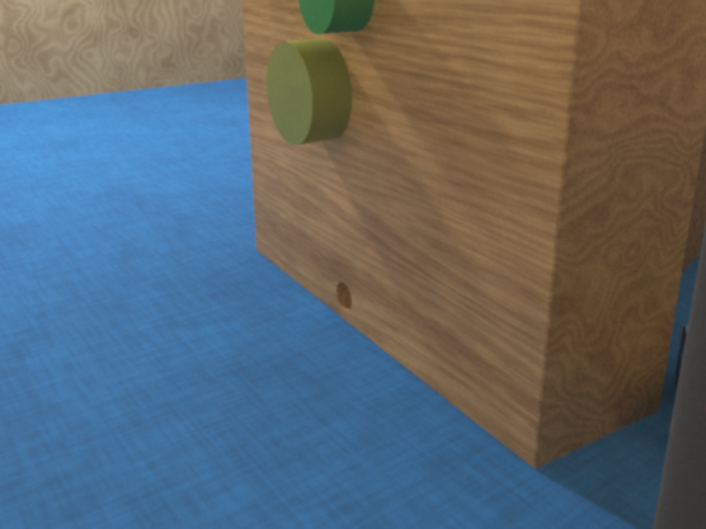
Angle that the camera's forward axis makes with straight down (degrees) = 66
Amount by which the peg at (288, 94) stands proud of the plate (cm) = 1.7
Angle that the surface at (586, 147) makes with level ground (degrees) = 90
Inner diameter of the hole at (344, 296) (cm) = 1.3
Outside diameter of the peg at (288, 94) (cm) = 4.0
